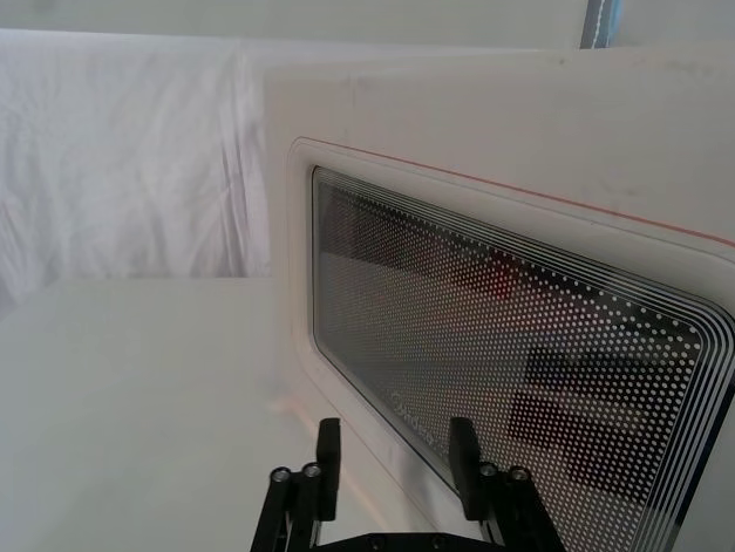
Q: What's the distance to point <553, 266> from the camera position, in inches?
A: 6.3 inches.
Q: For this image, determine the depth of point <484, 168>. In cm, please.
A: 16.0 centimeters.
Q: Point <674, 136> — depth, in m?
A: 0.108 meters.
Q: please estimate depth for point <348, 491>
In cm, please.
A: 30.4 centimeters.
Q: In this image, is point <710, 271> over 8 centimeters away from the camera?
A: Yes.
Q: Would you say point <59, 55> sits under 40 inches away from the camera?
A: Yes.
